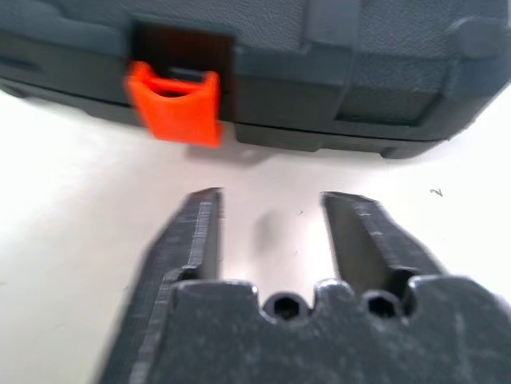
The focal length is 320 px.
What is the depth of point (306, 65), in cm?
9.7
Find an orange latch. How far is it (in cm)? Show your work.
Pixel: (178, 111)
Endpoints: (131, 98), (217, 110)
Apparent size = √((217 - 131)² + (110 - 98)²) = 87 px
Physical size ≈ 2.9 cm
Distance from the camera = focal length × physical size / apparent size = 320 × 2.9 / 87 = 10.7 cm
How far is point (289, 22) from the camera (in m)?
0.096
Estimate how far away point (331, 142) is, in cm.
13.2
